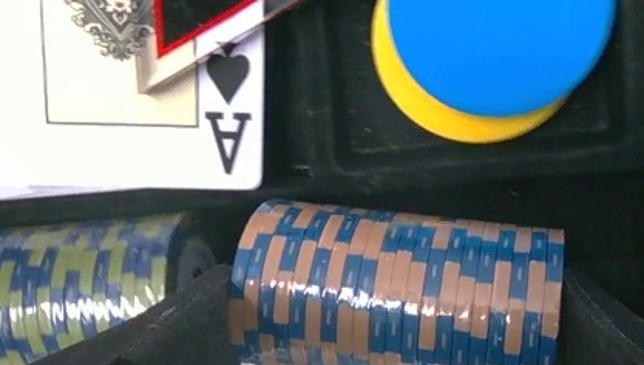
Query: I need to know which of the point at (538,297) and the blue disc at (504,0) is farther from the camera.
Result: blue disc at (504,0)
Query: How far away from the viewer does the point at (162,266) sit (millimetres)? Digits only.
Result: 153
Query: How far into the scene is the point at (125,99), counting from the camera (millimetres)? Digits only.
Result: 161
